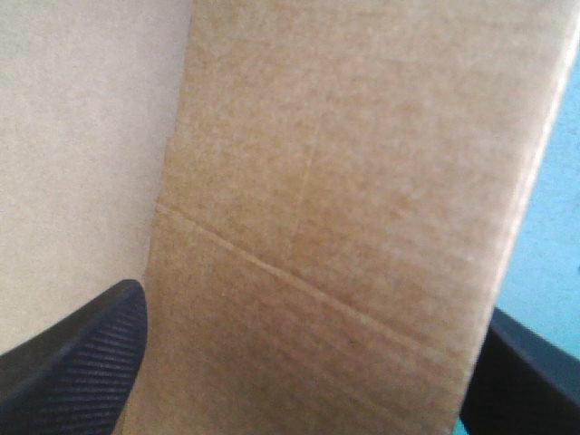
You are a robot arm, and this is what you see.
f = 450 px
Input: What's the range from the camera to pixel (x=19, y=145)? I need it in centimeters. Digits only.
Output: 18.3
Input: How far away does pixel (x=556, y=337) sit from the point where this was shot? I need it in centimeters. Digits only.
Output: 19.7
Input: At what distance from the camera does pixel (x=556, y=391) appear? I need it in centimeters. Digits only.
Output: 7.3
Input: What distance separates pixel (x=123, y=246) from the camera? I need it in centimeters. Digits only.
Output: 18.8
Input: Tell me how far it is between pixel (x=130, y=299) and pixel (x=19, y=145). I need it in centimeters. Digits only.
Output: 11.2
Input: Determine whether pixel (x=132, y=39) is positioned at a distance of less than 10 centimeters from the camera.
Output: no
